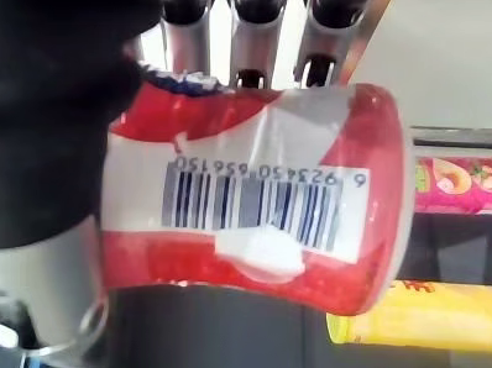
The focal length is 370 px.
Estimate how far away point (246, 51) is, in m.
0.140
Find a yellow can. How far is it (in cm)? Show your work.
Location: (443, 315)
Edge pixels: (439, 348), (443, 283)
Span in the image = sqrt((443 - 439)**2 + (348 - 283)**2) = 65 px
Physical span ~ 5.6 cm
Distance = focal length * physical span / span in the image = 370 * 5.6 / 65 = 31.9 cm
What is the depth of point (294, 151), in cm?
9.2
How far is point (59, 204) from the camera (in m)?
0.067
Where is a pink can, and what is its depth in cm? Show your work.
Location: (453, 185)
Edge pixels: (473, 158), (473, 214)
Span in the image = 214 - 158 = 56 px
Physical span ~ 5.4 cm
Distance = focal length * physical span / span in the image = 370 * 5.4 / 56 = 35.7 cm
